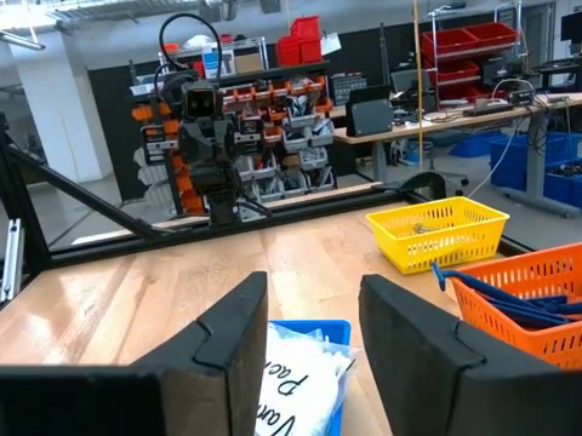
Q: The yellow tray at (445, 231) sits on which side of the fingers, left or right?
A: From what I can see, right.
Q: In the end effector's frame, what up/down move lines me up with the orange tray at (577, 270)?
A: The gripper should go 12.6 cm down.
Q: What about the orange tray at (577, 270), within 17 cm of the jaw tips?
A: No.
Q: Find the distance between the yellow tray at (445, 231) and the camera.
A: 47.7 cm or so.
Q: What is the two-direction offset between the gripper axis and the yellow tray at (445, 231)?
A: Shift 19.9 cm right and 12.6 cm down.
